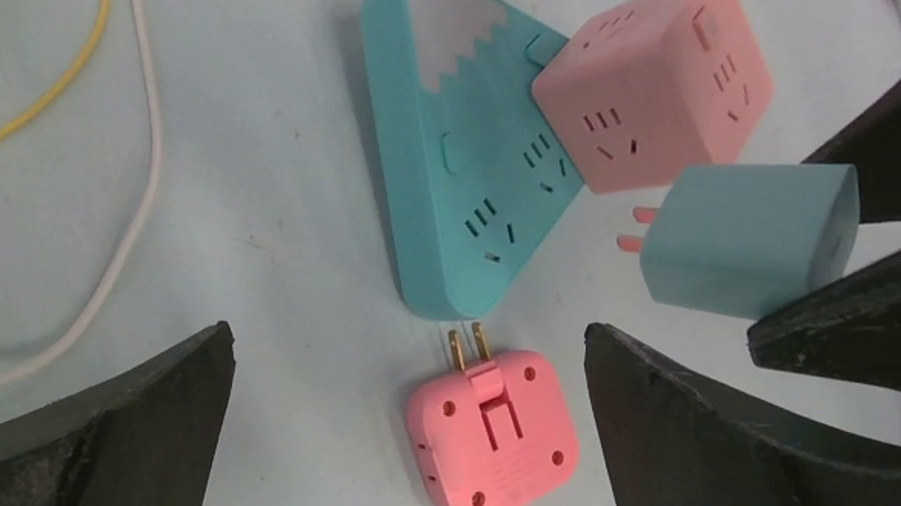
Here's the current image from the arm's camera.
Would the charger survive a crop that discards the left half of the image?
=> yes
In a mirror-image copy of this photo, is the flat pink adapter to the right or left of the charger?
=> right
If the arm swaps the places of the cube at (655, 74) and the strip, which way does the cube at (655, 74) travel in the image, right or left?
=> left
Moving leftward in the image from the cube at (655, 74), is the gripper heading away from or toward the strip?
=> toward
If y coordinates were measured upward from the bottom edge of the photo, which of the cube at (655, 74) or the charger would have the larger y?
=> the cube
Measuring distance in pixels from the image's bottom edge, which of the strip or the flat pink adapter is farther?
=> the strip
